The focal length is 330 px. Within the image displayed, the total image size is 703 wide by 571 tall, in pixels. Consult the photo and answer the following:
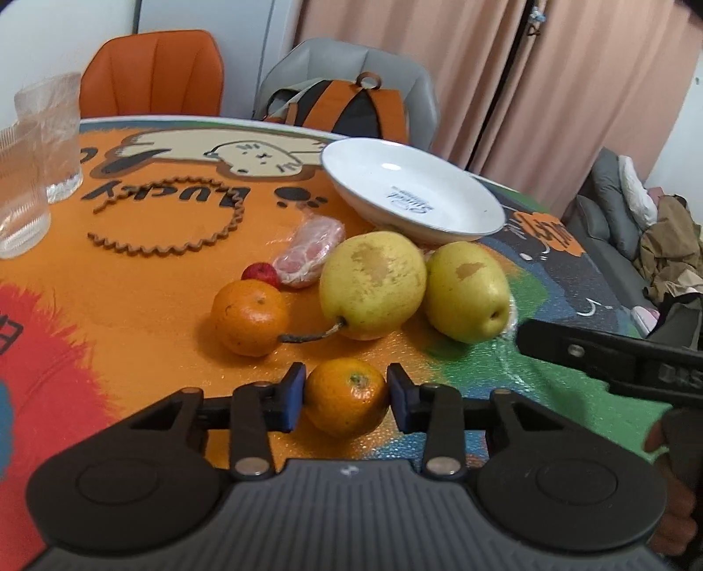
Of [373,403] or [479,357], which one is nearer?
[373,403]

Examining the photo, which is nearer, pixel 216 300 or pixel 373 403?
pixel 373 403

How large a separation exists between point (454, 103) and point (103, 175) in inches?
61.01

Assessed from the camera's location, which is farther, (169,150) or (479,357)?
(169,150)

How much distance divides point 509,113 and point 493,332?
1644mm

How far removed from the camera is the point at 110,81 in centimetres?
62.6

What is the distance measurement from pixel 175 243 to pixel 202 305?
2.76 inches

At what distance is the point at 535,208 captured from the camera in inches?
19.81

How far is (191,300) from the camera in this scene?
19.6cm

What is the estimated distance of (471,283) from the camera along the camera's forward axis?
0.19 metres

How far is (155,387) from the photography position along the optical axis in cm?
14.9

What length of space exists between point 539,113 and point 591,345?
5.849 feet

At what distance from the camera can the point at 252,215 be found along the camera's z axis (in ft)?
0.91

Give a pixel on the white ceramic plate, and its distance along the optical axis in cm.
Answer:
(466, 211), 36.2 cm

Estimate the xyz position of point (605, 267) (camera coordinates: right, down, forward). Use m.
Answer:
(1.426, -0.136, 1.397)

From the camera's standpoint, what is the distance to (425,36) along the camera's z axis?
3.656ft

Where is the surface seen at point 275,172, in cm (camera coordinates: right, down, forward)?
(-8.2, -13.5, 34.5)

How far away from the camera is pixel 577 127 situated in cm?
134.4
